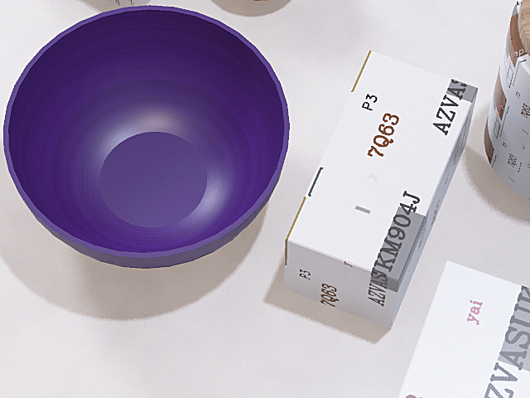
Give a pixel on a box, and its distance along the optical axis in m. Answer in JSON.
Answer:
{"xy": [378, 189], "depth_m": 0.956}

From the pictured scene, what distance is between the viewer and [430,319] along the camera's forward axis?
0.83 meters

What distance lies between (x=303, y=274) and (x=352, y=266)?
4.5cm

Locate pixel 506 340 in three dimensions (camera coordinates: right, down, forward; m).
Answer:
(0.115, 0.067, 0.821)

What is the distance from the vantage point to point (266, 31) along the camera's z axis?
1.08m

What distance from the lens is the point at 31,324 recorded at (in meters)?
0.99

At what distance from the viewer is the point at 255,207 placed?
0.95m

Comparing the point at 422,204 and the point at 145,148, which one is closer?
the point at 422,204

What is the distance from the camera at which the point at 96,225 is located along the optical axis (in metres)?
1.01

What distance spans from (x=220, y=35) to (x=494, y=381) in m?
0.30

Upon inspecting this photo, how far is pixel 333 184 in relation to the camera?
957 millimetres

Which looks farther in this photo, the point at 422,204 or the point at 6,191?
the point at 6,191

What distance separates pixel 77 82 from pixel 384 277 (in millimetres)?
230

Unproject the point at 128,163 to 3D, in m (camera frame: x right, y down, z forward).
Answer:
(-0.082, -0.021, 1.037)

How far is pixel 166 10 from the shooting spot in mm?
1008

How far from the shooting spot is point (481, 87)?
1.06 m
